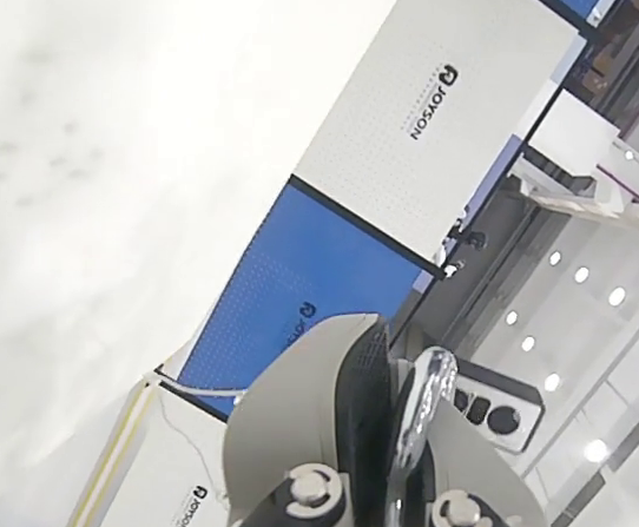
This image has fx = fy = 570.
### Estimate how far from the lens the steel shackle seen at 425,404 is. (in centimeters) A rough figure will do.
11

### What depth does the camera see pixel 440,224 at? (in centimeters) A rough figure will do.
292

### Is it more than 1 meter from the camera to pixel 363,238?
yes

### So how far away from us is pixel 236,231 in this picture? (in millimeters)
569

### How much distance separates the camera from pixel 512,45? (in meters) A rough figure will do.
2.70

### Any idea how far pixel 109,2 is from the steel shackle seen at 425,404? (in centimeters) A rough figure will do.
16

